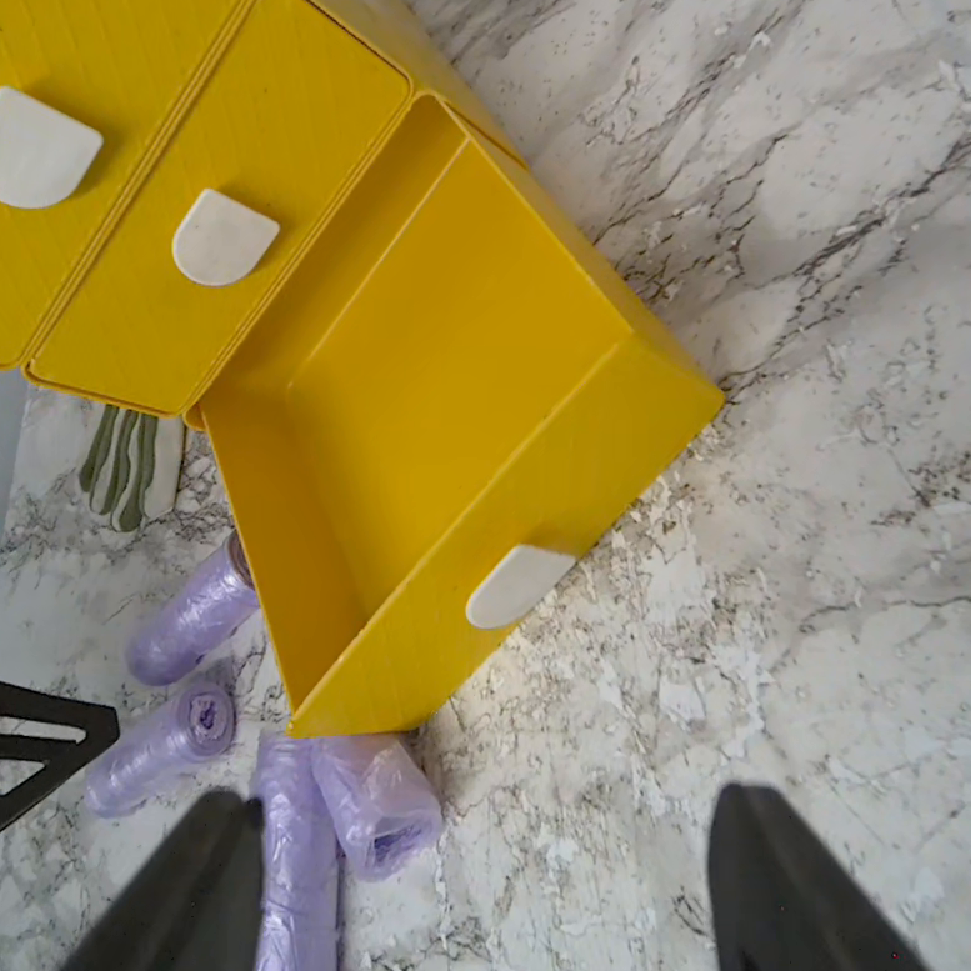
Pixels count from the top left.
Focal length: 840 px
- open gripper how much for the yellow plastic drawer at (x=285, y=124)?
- 68 mm
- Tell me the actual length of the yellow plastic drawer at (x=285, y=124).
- 181 mm
